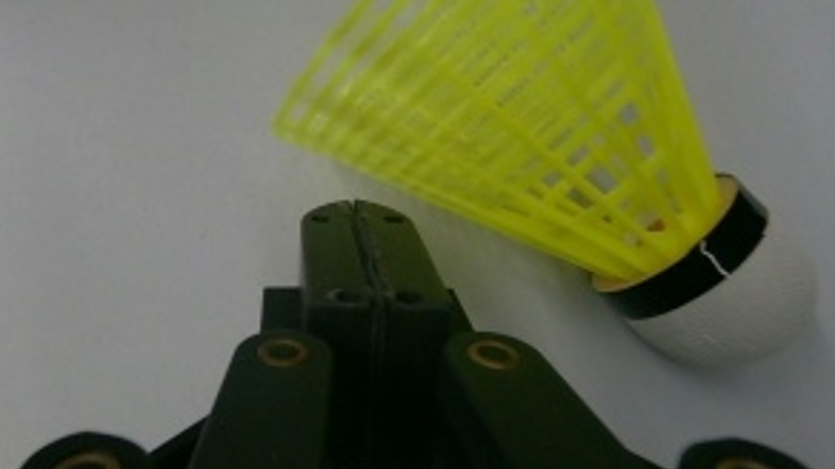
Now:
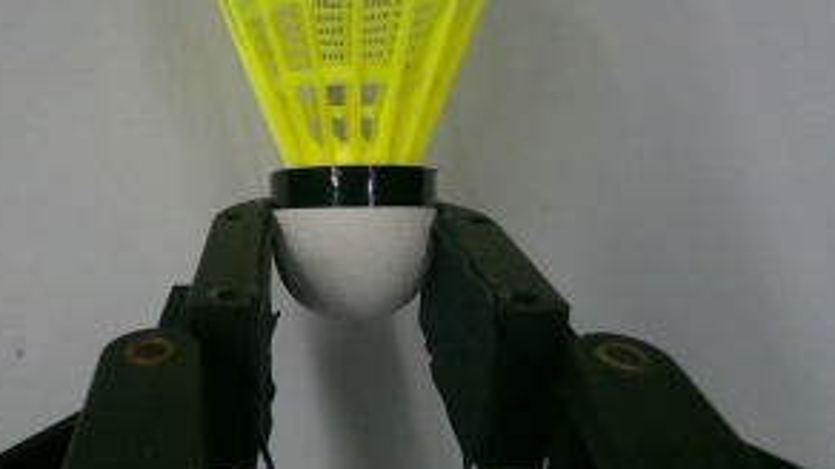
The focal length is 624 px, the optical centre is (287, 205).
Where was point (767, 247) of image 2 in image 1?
out of view
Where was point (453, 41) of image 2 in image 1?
moved
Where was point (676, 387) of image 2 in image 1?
on the gripper
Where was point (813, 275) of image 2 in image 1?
out of view
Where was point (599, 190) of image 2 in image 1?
out of view
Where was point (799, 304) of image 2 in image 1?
out of view
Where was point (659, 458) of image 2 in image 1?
on the gripper
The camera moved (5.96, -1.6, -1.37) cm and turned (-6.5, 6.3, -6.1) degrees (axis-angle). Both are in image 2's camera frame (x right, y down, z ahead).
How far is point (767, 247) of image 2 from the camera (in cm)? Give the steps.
In image 1: out of view, so can't triangulate
Depth by eye ≈ 13.6 cm
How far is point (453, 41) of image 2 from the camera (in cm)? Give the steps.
In image 1: it moved, so can't triangulate
Depth by eye ≈ 8.8 cm
